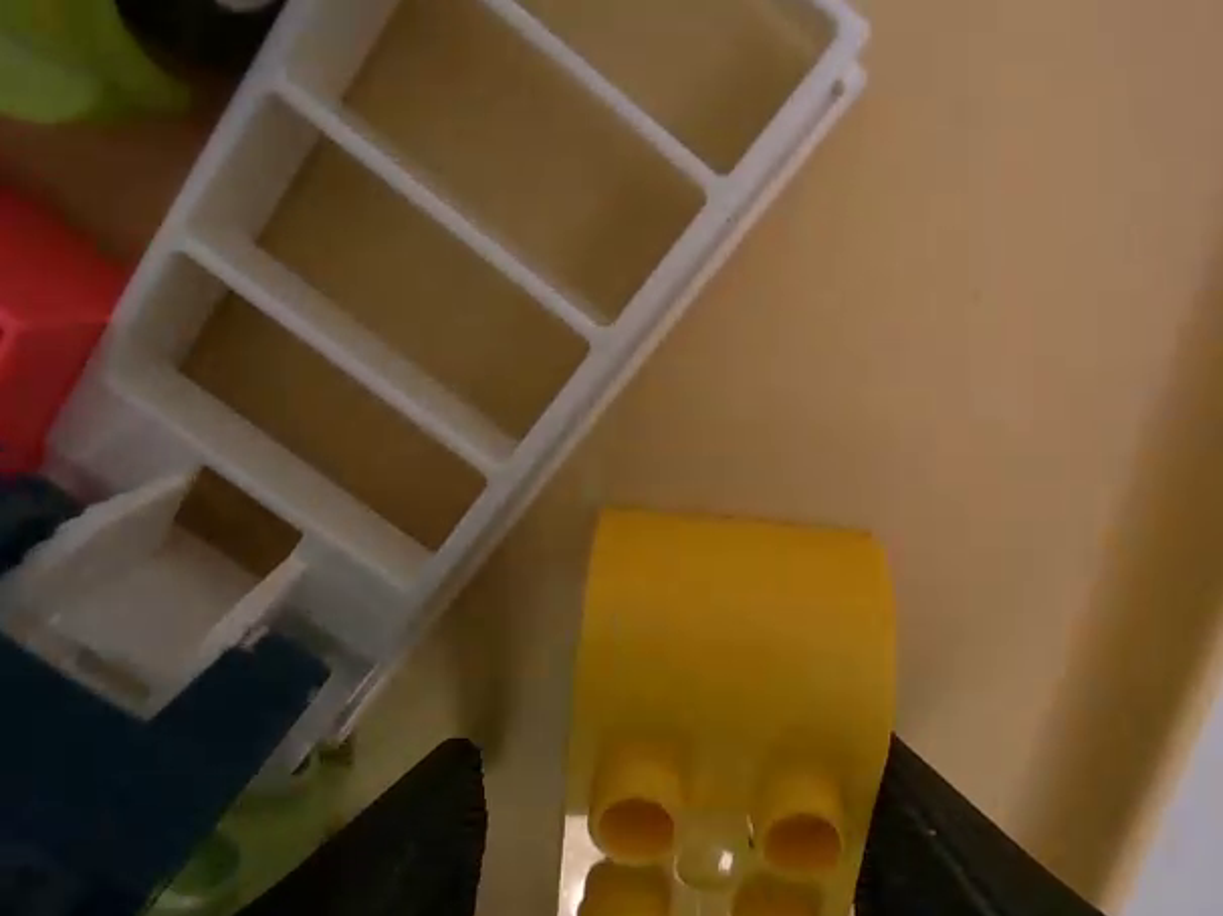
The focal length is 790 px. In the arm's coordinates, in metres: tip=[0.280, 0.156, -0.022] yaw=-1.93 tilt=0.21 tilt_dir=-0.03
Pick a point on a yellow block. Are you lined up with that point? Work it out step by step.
Yellow block: at (741, 628)
Where the gripper would land: (667, 777)
Gap right in the image ≈ 0.008 m
Gap up in the image ≈ 0.024 m
Image right, in the arm's axes = (cos(yaw), sin(yaw)) = (cos(-1.93), sin(-1.93)) = (-0.352, -0.936)
Image up, in the arm's axes = (-sin(yaw), cos(yaw)) = (0.936, -0.352)
Move = gap right × image right + gap up × image up = 0.008 × (-0.352, -0.936) + 0.024 × (0.936, -0.352) = (0.020, -0.016) m
Goal = tip + move = (0.280, 0.156) + (0.020, -0.016) = (0.300, 0.140) m
Distance to move = √(0.020² + (-0.016)²) = 0.026 m
Lined up (within 0.02 m)? 0.026 ≥ 0.02, so no
